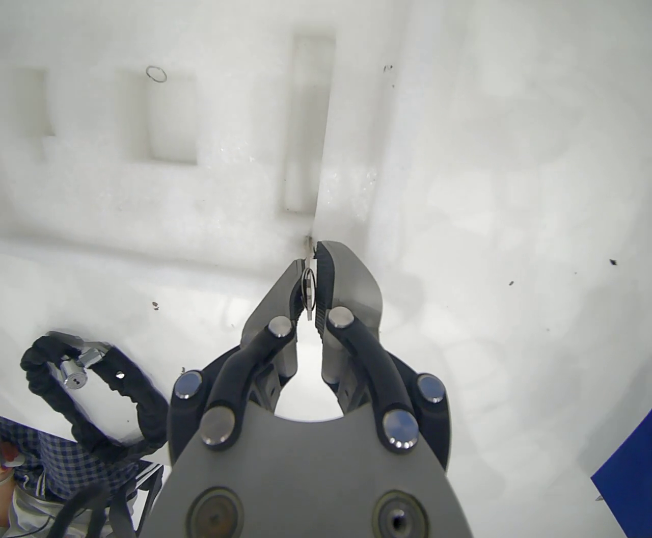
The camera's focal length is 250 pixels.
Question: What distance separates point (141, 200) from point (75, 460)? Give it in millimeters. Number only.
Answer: 738

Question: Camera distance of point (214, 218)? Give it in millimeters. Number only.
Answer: 167

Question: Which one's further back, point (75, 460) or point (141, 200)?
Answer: point (75, 460)

